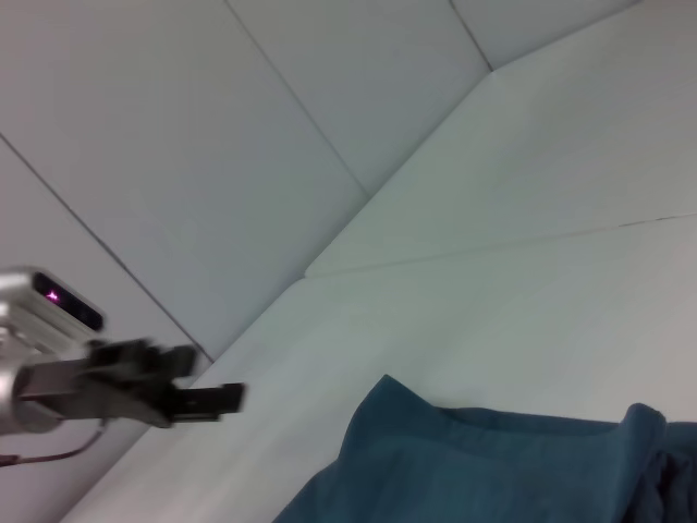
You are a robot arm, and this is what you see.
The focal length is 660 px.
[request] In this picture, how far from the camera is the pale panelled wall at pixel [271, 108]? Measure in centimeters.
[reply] 102.8 cm
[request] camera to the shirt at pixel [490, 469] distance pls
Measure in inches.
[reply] 16.0 in
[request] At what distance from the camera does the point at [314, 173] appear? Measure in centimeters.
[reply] 106.7 cm
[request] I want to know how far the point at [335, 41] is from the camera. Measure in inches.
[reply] 42.7 in
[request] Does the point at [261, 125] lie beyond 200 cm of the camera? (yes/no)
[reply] no
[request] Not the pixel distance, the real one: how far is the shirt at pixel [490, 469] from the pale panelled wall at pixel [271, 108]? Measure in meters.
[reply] 0.753 m
